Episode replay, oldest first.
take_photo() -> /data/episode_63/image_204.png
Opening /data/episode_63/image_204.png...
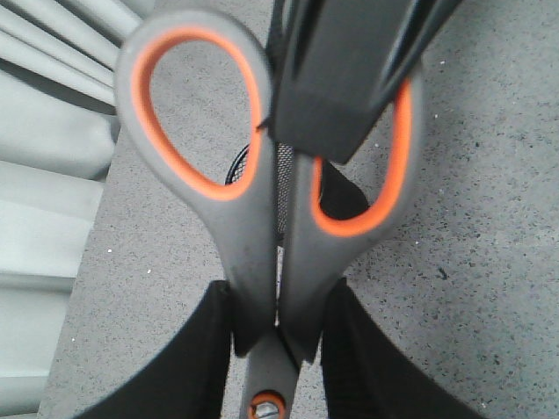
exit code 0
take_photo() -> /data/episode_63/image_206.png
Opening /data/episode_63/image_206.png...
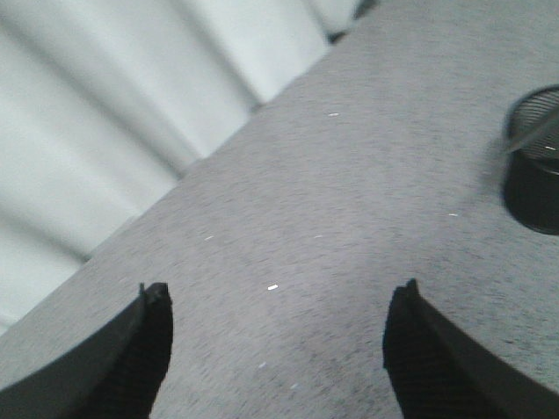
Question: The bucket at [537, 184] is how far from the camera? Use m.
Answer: 0.337

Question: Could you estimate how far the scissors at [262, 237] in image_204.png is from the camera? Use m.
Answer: 0.107

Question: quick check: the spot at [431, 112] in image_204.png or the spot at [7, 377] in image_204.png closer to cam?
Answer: spot at [431, 112] in image_204.png

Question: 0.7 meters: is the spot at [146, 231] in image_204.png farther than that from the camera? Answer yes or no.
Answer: No

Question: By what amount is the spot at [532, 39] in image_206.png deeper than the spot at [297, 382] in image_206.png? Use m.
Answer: 0.108

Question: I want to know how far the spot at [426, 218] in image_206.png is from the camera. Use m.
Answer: 0.428

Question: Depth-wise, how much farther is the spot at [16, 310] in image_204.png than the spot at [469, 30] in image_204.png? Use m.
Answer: 0.112

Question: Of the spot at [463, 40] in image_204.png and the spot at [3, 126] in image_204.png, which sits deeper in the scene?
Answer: spot at [3, 126] in image_204.png

